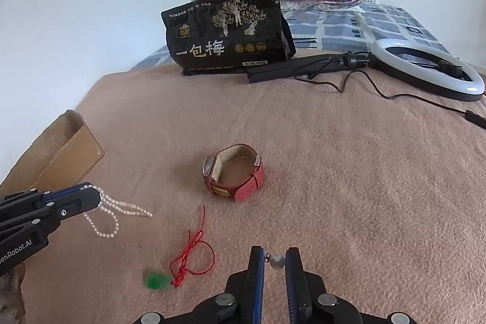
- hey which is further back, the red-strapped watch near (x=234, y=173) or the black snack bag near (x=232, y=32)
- I'd go with the black snack bag.
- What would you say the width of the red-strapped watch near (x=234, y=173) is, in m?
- I'd estimate 0.057m.
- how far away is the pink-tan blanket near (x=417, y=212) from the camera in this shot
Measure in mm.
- That's 187mm.
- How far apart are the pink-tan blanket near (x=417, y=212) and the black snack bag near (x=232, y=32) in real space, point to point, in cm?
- It's about 38.2cm.
